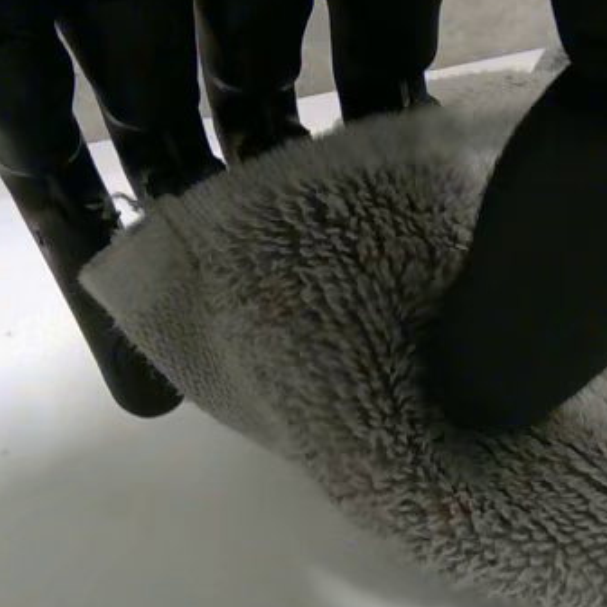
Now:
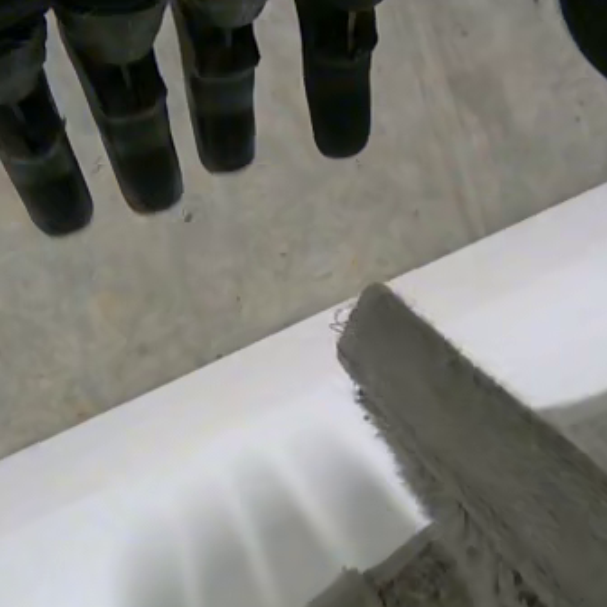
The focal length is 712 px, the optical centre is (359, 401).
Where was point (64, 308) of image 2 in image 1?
out of view
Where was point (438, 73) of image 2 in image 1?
out of view
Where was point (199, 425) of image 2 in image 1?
out of view
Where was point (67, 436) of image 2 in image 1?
out of view
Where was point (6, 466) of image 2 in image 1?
out of view
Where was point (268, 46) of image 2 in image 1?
out of view
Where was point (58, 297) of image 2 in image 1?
out of view
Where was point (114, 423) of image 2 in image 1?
out of view
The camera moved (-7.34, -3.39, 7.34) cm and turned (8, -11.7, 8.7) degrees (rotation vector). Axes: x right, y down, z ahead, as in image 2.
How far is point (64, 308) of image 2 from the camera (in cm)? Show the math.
In image 1: out of view, so can't triangulate
Depth ≈ 48.2 cm
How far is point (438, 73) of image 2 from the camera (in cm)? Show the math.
In image 1: out of view, so can't triangulate
Depth ≈ 52.3 cm
